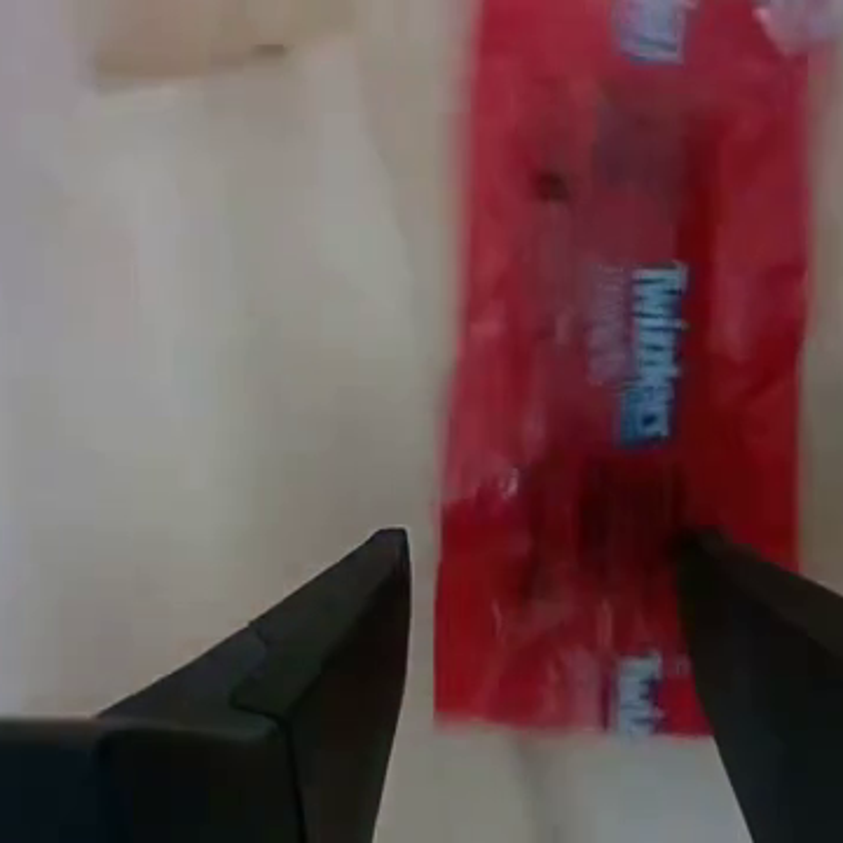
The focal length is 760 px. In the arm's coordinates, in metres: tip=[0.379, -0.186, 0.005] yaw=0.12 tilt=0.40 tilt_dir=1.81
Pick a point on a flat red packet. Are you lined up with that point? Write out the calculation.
Flat red packet: at (631, 387)
Where the gripper would land: (547, 561)
Error right in the picture ≈ 0.012 m
Error up in the picture ≈ 0.025 m
Picture right, in the arm's axes = (cos(yaw), sin(yaw)) = (cos(0.12), sin(0.12)) = (0.993, 0.120)
Picture up, in the arm's axes = (-sin(yaw), cos(yaw)) = (-0.120, 0.993)
Move = error right * picture right + error up * picture up = 0.012 * (0.993, 0.120) + 0.025 * (-0.120, 0.993) = (0.009, 0.026) m
Target = tip + move = (0.379, -0.186) + (0.009, 0.026) = (0.388, -0.160) m
Distance to move = sqrt(0.009^2 + 0.026^2) = 0.028 m
Lined up (within 0.02 m)? 0.028 >= 0.02, so no
